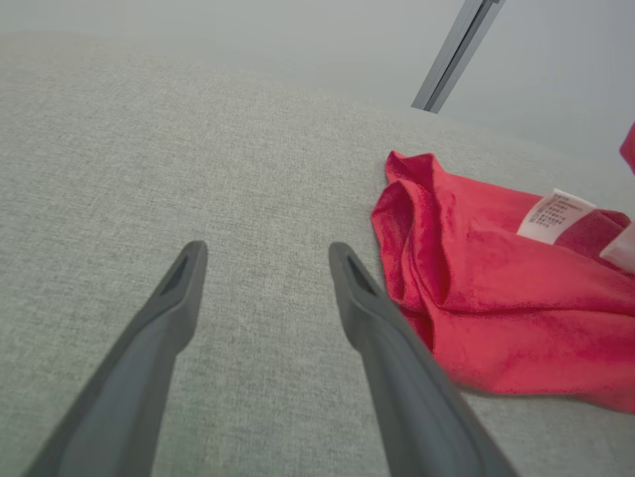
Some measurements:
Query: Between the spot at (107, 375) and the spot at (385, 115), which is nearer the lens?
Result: spot at (107, 375)
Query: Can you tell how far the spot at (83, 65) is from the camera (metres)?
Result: 0.258
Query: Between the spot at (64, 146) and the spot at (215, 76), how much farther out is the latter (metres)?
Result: 0.129
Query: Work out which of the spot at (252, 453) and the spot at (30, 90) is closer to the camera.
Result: spot at (252, 453)
